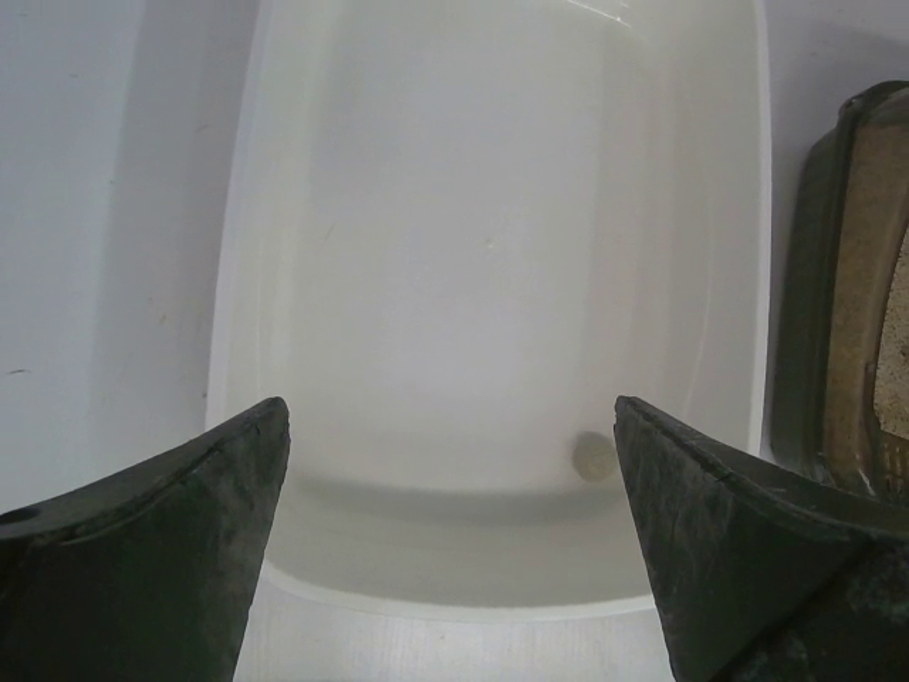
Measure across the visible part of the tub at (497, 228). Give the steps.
Physical span ≈ 32.8 cm
Opposite edges: (215, 309), (766, 309)
Span in pixels = 766 − 215 = 551 px
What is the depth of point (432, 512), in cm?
38.2
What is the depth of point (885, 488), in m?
0.380
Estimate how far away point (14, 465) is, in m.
0.336
